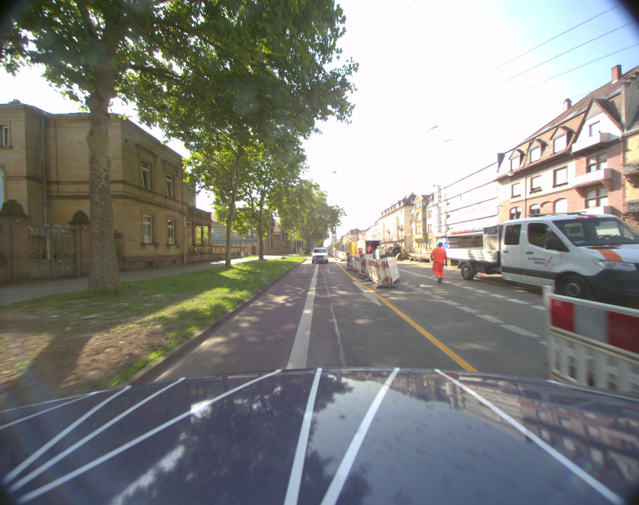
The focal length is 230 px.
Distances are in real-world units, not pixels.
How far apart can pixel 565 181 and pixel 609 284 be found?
31968 millimetres

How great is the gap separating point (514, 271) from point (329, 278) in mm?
8398

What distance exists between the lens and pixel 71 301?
616cm

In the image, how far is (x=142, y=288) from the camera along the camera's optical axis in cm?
862

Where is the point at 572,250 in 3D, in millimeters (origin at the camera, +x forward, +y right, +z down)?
(5421, 5998, -34)

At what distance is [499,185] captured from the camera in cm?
3549

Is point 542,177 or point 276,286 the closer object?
point 276,286

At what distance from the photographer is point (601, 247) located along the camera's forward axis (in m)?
5.19

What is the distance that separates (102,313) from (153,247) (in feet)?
43.5

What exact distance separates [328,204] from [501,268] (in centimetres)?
5368

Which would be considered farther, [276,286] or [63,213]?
[63,213]

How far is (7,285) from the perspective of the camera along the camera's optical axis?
890 centimetres

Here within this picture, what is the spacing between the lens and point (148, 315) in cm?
551

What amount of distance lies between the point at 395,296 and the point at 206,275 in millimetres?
10102

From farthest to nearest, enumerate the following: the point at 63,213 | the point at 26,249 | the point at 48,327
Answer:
the point at 63,213, the point at 26,249, the point at 48,327

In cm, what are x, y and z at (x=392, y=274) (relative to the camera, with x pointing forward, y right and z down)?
(965, 308, 92)

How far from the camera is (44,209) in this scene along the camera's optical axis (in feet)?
45.1

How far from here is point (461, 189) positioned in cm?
4489

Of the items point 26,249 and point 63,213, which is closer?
point 26,249

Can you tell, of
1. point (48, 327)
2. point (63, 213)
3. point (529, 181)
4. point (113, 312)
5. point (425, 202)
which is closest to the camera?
point (48, 327)

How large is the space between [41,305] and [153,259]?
37.5ft

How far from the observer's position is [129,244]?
1453 centimetres

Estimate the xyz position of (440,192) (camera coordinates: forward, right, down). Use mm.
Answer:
(51297, 27098, -13376)
